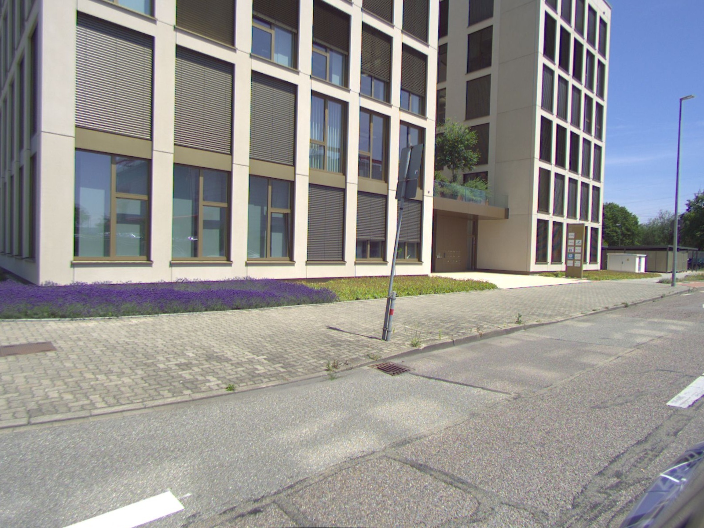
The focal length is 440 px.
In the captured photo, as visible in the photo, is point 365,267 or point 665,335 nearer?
point 665,335

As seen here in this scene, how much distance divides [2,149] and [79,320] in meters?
15.9

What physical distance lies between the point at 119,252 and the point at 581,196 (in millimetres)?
35475

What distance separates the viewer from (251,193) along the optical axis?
1575cm

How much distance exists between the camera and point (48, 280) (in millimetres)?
10917

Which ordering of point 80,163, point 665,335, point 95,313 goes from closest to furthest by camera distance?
point 95,313 < point 665,335 < point 80,163

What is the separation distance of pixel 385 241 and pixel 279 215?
19.1 feet

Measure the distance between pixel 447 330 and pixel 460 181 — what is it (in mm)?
27994

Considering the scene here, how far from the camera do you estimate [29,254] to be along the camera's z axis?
1291 cm

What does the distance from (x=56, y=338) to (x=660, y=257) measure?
2168 inches

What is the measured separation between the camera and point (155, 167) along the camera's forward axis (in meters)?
12.8

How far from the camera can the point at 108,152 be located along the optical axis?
11.9 metres

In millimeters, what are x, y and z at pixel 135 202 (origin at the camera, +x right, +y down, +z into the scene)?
(-6621, -1821, 12922)

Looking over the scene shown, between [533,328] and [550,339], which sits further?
[533,328]

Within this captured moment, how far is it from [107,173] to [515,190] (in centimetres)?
2717

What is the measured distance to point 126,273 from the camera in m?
12.3

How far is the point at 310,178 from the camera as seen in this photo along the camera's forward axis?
17098mm

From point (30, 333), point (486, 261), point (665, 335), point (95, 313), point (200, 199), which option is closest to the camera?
point (30, 333)

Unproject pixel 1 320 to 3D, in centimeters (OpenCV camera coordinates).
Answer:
(-639, 100, 756)

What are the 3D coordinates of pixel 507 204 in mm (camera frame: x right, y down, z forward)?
(11173, -4138, 32244)

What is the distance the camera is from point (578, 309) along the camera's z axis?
13.8m

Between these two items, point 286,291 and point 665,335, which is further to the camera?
point 286,291

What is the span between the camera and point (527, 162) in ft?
102
